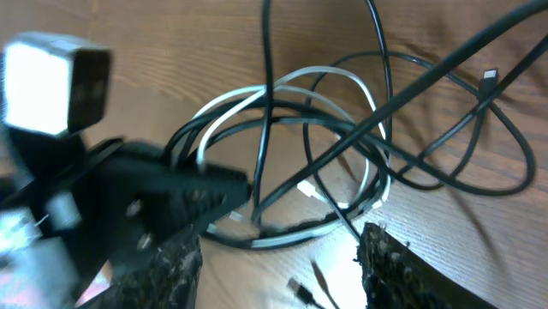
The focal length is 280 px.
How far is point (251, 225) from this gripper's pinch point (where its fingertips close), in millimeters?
284

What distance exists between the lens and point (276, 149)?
0.354 metres

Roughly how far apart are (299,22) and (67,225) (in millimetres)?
316

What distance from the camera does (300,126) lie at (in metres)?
0.334

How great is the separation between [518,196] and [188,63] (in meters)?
0.458

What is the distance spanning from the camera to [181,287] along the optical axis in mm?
78

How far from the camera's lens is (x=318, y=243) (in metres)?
0.315

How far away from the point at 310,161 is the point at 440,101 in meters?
0.141

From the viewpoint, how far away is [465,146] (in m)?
0.235

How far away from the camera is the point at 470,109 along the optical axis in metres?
0.233

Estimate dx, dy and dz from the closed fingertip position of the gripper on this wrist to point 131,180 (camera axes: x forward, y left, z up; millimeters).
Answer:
(43, 69, 21)

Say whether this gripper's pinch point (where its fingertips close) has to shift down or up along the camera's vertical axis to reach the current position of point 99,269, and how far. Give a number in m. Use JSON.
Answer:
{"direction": "down", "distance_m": 0.024}

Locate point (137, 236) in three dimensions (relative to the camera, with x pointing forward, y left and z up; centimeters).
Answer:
(14.5, 7.0, -4.3)

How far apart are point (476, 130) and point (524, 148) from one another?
3.4cm

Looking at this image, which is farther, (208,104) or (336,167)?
(208,104)

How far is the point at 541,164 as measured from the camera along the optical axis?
0.207m

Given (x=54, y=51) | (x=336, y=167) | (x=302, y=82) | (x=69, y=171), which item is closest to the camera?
(x=54, y=51)

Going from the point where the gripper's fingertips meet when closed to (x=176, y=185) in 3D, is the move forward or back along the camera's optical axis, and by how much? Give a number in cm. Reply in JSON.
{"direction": "forward", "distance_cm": 5.2}

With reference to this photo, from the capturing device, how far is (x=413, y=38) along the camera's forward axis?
26.1 centimetres

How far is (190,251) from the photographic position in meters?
0.084

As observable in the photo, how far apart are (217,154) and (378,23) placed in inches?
10.63

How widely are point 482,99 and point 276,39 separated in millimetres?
236

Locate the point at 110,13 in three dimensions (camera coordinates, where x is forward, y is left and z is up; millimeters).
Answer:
(664, 390, 337)

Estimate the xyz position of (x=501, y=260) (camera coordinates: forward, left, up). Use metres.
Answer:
(0.219, -0.183, -0.085)

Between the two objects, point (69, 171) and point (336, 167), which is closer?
point (69, 171)

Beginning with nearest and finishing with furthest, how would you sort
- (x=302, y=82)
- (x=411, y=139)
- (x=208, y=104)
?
(x=411, y=139) < (x=302, y=82) < (x=208, y=104)

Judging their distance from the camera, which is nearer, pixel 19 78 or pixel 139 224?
pixel 19 78
